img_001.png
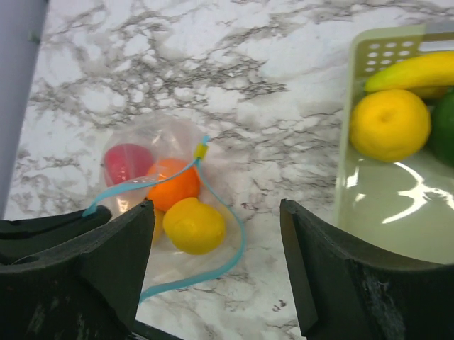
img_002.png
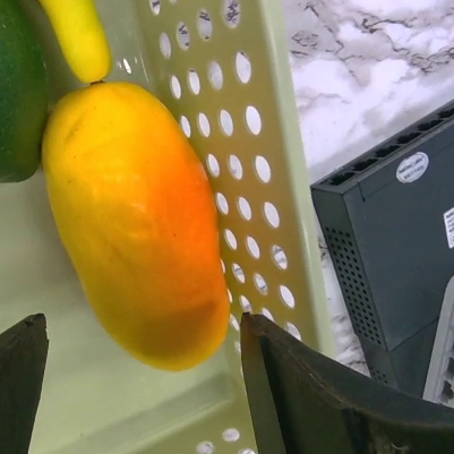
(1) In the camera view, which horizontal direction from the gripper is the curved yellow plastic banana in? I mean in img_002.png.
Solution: left
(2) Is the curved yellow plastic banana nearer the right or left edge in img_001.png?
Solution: right
